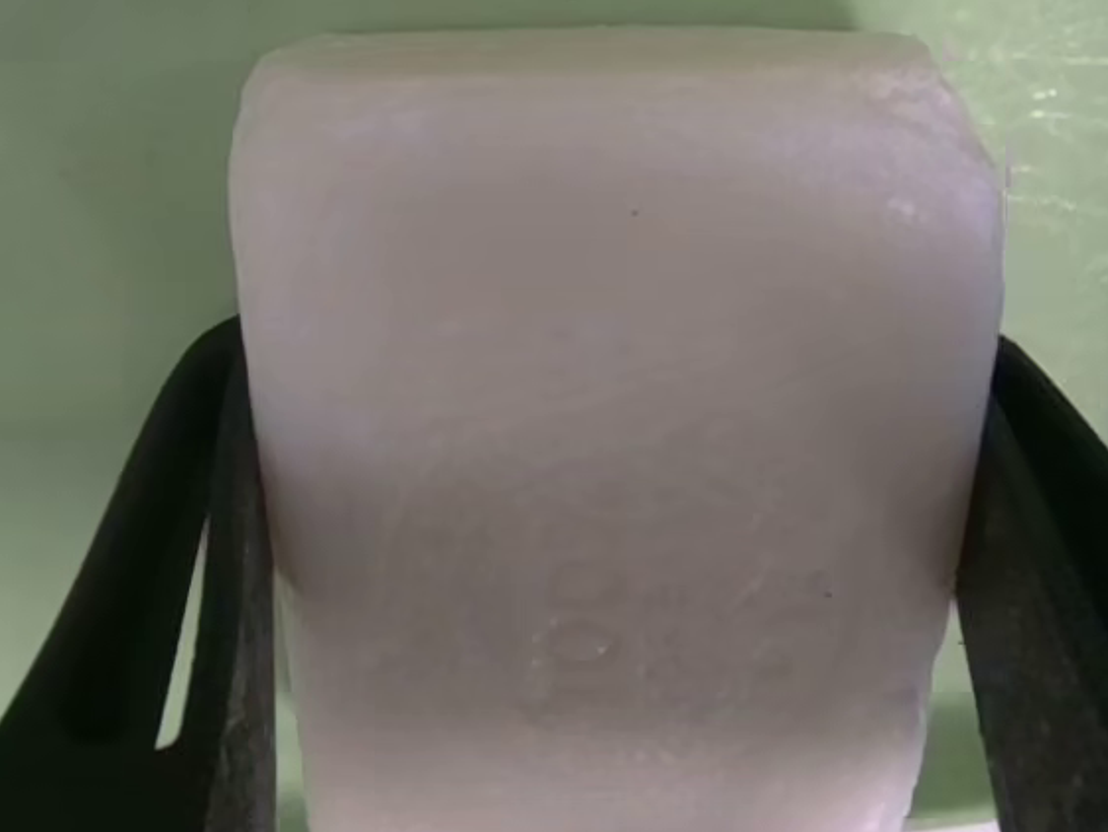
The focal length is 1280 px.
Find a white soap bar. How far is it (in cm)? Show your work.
Position in the image: (602, 474)
Edges: (265, 479), (970, 479)
Span in pixels = 970 − 265 = 705 px
Physical span ≈ 6.0 cm
Distance from the camera = focal length × physical span ÷ span in pixels = 1280 × 6.0 ÷ 705 = 10.9 cm
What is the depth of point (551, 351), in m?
0.100
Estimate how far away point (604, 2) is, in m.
0.112
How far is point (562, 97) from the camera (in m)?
0.094
